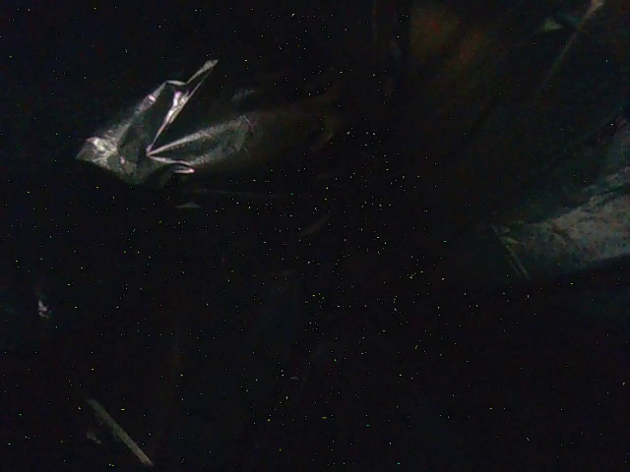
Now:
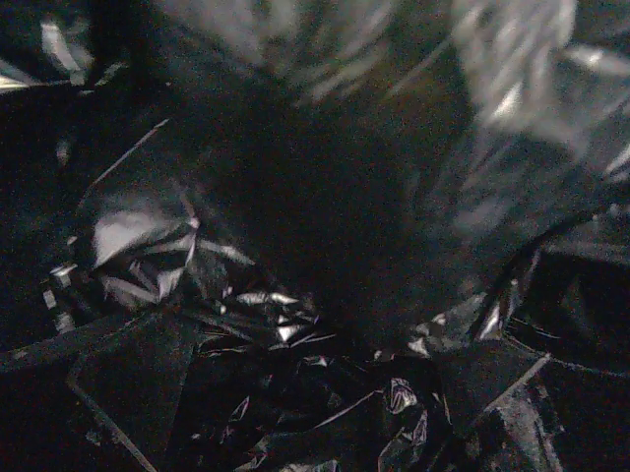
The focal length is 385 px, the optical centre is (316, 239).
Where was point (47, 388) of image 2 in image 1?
on the gripper
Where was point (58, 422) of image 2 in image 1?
on the gripper
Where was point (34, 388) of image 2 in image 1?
on the gripper
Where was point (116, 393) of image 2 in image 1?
on the gripper
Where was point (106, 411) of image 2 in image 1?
on the gripper
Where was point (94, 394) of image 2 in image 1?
on the gripper
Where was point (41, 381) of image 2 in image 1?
on the gripper
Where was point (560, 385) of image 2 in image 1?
on the gripper
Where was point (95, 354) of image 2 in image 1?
on the gripper
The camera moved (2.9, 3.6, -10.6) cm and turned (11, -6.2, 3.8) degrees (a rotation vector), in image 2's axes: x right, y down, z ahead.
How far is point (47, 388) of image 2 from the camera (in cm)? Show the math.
In image 1: it moves with the camera, so can't triangulate
Depth ≈ 7.2 cm
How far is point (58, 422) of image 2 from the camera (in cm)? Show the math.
In image 1: it moves with the camera, so can't triangulate
Depth ≈ 7.3 cm
